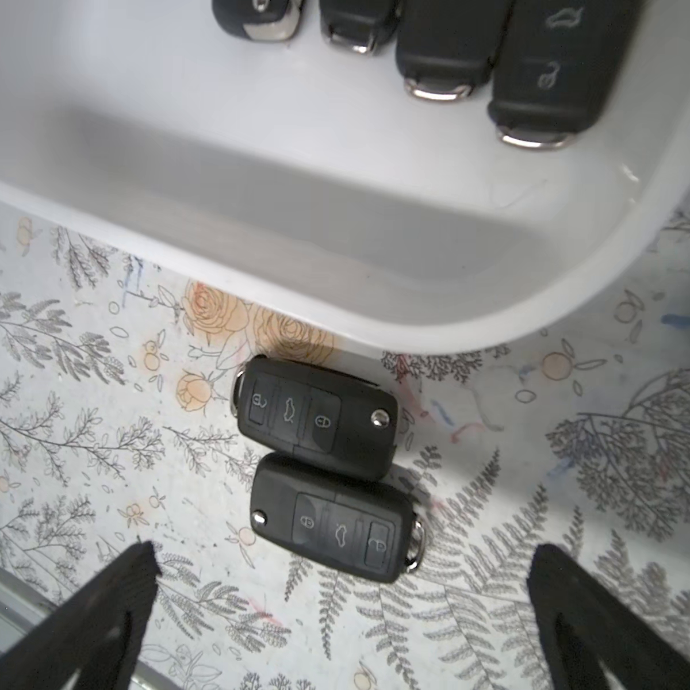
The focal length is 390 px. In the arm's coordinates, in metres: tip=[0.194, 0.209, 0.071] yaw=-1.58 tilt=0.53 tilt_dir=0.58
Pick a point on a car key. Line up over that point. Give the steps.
Car key: at (322, 415)
Going straight down, the gripper lands at: (385, 489)
Gap right in the image: about -0.022 m
Gap up in the image: about 0.026 m
Image right, in the arm's axes = (cos(yaw), sin(yaw)) = (cos(-1.58), sin(-1.58)) = (-0.009, -1.000)
Image up, in the arm's axes = (-sin(yaw), cos(yaw)) = (1.000, -0.009)
Move = gap right * image right + gap up * image up = -0.022 * (-0.009, -1.000) + 0.026 * (1.000, -0.009) = (0.026, 0.022) m
Target = tip + move = (0.194, 0.209) + (0.026, 0.022) = (0.220, 0.231) m
Length of the move = sqrt(0.026^2 + 0.022^2) = 0.034 m
Lined up to begin with (within 0.02 m)? 0.034 >= 0.02, so no
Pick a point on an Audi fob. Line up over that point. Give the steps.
Audi fob: at (567, 39)
Going straight down, the gripper lands at: (385, 489)
Gap right in the image: about 0.054 m
Gap up in the image: about 0.131 m
Image right, in the arm's axes = (cos(yaw), sin(yaw)) = (cos(-1.58), sin(-1.58)) = (-0.009, -1.000)
Image up, in the arm's axes = (-sin(yaw), cos(yaw)) = (1.000, -0.009)
Move = gap right * image right + gap up * image up = 0.054 * (-0.009, -1.000) + 0.131 * (1.000, -0.009) = (0.131, -0.055) m
Target = tip + move = (0.194, 0.209) + (0.131, -0.055) = (0.325, 0.154) m
Length of the move = sqrt(0.131^2 + (-0.055)^2) = 0.142 m
Lined up to begin with (within 0.02 m)? 0.142 >= 0.02, so no
